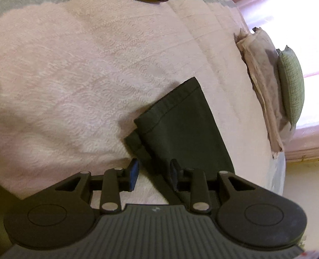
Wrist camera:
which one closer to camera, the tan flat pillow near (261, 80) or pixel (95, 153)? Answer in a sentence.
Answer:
Between the tan flat pillow near (261, 80) and pixel (95, 153), the lens is nearest to pixel (95, 153).
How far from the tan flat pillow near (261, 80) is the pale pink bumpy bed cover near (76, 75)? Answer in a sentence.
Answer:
Taking depth into account, the pale pink bumpy bed cover near (76, 75) and the tan flat pillow near (261, 80) are 788 mm apart.
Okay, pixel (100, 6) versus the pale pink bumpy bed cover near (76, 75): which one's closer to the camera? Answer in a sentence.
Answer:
Out of pixel (100, 6) and the pale pink bumpy bed cover near (76, 75), closest to the camera is the pale pink bumpy bed cover near (76, 75).
